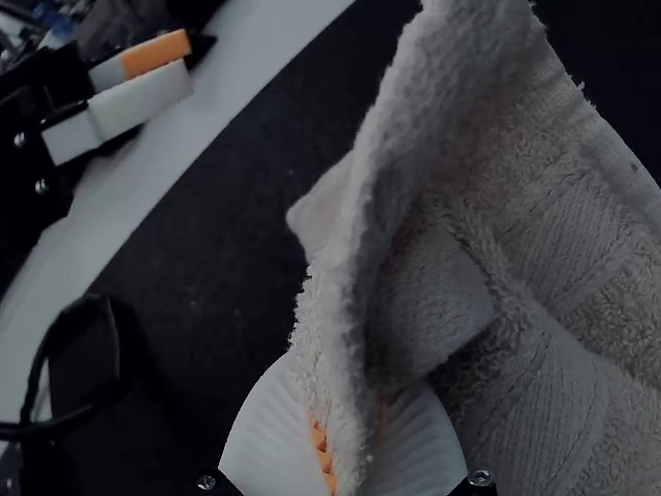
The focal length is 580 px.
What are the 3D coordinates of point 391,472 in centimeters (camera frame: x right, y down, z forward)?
(1.1, 4.2, 10.6)

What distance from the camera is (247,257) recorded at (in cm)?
33.8

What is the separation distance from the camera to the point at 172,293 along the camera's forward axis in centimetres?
37.5

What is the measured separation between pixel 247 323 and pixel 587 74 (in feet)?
0.736

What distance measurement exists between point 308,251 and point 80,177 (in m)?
0.557

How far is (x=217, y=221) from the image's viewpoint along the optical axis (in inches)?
14.85

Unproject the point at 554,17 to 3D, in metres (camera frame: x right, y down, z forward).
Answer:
(0.119, -0.133, 0.267)

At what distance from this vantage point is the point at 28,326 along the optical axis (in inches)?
23.77

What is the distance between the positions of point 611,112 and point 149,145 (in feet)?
1.578

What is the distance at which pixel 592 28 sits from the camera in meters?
0.247

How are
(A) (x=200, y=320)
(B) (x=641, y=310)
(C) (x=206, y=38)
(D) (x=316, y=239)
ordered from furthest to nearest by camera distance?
1. (C) (x=206, y=38)
2. (A) (x=200, y=320)
3. (D) (x=316, y=239)
4. (B) (x=641, y=310)

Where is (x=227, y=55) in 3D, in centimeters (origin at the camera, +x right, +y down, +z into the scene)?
(-11.4, -21.0, 54.8)

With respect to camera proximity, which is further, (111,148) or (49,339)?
(111,148)

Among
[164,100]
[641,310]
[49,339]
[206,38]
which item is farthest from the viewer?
[206,38]

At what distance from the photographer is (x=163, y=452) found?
0.311 m

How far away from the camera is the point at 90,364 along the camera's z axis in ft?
1.354

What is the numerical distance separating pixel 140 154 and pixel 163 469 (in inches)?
14.77

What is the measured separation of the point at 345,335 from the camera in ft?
0.366

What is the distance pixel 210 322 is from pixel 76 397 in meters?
0.172

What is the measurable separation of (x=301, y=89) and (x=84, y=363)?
27.6 cm

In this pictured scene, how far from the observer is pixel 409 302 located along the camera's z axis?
12.6 centimetres

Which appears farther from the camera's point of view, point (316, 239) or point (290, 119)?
point (290, 119)
